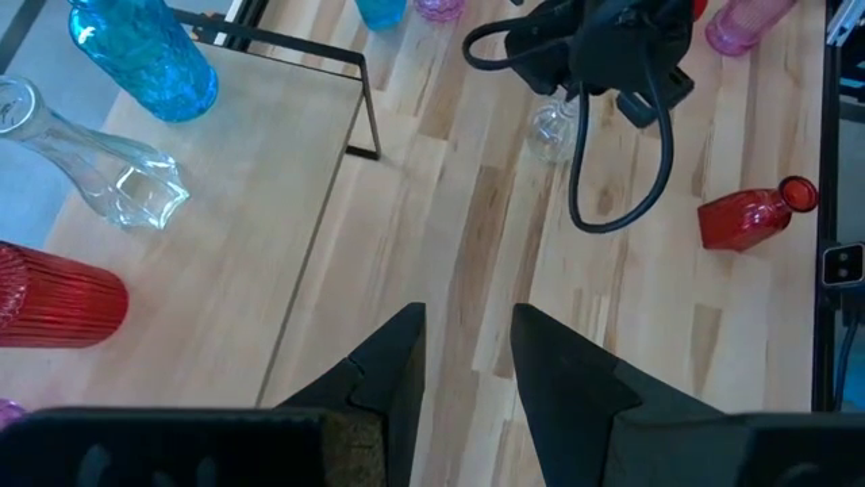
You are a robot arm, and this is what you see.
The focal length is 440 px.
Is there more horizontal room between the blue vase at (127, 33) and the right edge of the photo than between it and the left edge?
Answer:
yes
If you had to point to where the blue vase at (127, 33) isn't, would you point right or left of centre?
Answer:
right
